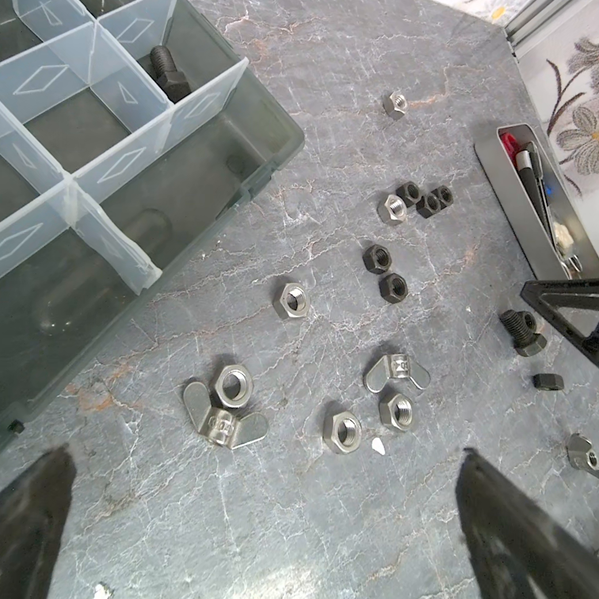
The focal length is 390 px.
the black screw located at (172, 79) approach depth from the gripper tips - 23.8 centimetres
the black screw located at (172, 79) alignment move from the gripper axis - Left by 6.2 centimetres / up by 6.5 centimetres
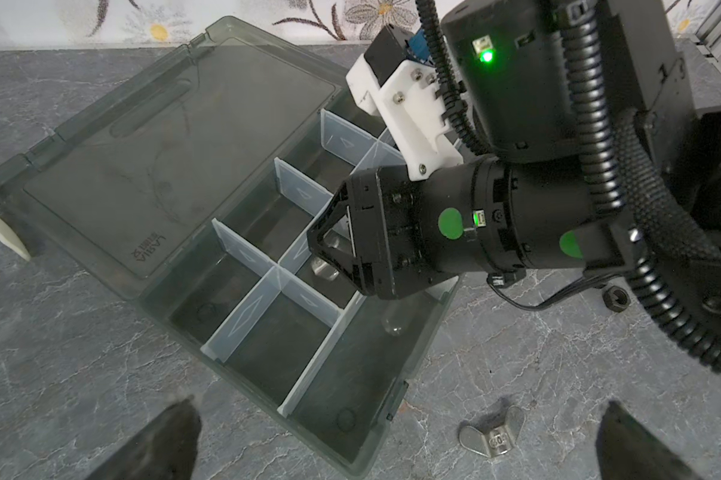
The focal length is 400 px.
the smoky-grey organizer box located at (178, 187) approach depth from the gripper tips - 28.6 centimetres
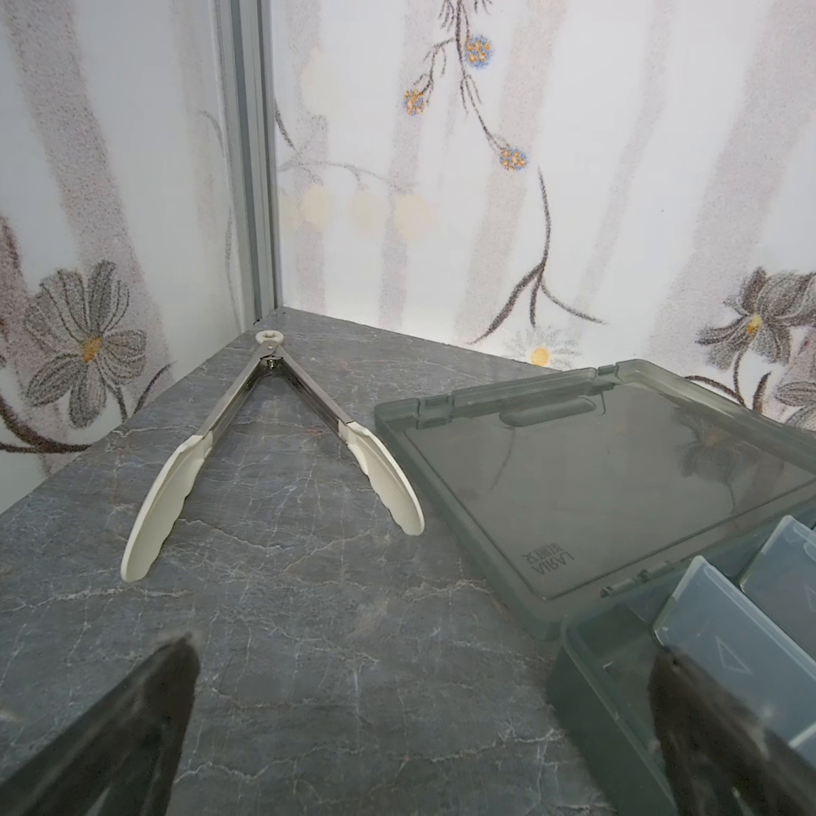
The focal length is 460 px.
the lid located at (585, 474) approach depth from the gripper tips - 20.9 centimetres
